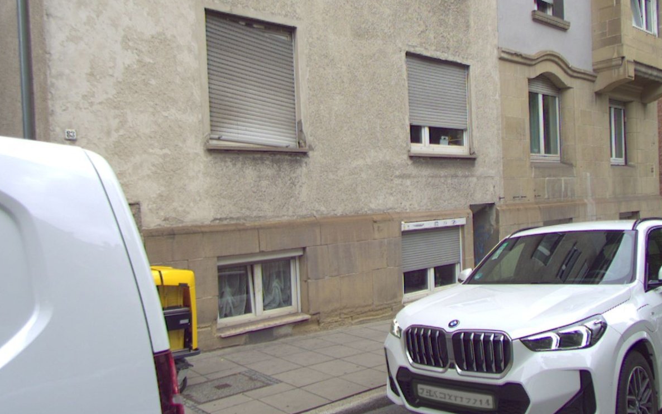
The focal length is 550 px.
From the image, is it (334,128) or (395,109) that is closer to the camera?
(334,128)

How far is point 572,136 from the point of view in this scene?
1357 cm

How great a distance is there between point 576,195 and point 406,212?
6.24m

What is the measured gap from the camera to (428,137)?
9948mm

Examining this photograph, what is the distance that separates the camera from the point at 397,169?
30.2 feet

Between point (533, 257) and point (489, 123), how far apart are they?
5.55 m

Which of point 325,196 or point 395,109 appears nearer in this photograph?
point 325,196

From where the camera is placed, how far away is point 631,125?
1624 cm

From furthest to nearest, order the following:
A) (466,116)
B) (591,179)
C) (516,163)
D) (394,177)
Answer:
(591,179), (516,163), (466,116), (394,177)

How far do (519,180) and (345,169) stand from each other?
4998 millimetres

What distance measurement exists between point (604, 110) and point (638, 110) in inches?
91.2

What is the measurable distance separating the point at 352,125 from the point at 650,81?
11967 mm

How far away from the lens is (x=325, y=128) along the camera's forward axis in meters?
8.16

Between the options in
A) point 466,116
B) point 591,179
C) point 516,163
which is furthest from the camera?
point 591,179

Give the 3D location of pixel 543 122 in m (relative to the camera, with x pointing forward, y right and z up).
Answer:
(13.04, 4.90, 1.86)

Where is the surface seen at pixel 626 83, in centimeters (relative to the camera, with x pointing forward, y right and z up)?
(1551, 802, 320)

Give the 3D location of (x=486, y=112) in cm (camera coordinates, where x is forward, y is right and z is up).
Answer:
(1100, 304, 176)

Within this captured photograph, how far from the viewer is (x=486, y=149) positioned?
35.9ft

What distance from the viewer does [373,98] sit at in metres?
8.85

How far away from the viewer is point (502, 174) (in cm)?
1134

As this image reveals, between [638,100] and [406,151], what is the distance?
10.2 metres

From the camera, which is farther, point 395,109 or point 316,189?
point 395,109

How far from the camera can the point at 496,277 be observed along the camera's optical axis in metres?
5.05
